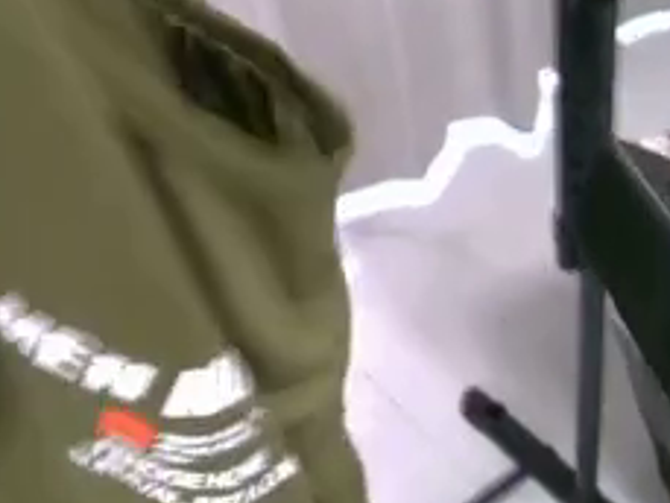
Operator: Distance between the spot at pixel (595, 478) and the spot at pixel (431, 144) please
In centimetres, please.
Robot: 68.4 centimetres.
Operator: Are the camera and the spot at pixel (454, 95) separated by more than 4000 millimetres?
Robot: No.
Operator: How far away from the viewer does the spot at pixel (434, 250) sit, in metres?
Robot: 1.597 metres.
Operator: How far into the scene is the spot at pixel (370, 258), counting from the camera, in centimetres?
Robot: 160.8 centimetres.
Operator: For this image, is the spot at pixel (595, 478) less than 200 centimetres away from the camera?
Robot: Yes.
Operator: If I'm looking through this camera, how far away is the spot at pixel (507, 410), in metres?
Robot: 1.359 metres.
